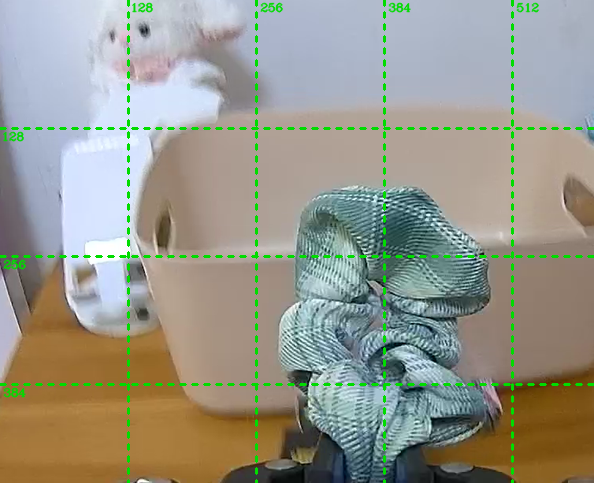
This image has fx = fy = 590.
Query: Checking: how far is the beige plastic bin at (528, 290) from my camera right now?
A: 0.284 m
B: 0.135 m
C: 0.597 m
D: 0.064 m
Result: A
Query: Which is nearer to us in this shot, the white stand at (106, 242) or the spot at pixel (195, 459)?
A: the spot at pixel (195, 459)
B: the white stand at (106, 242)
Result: A
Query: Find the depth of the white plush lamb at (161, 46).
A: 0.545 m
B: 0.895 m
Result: A
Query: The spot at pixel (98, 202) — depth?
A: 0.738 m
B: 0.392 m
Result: B
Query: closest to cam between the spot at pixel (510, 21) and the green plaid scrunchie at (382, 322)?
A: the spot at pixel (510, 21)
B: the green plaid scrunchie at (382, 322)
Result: B
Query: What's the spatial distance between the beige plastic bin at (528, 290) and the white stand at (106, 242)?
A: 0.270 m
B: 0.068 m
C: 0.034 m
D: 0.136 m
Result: A
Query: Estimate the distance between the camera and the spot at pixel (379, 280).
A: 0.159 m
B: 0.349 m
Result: A
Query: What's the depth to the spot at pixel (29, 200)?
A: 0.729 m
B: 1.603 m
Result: A
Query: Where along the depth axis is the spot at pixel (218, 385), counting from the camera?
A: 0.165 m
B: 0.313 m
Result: B
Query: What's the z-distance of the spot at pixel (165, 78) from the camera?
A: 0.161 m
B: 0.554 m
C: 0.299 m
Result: B
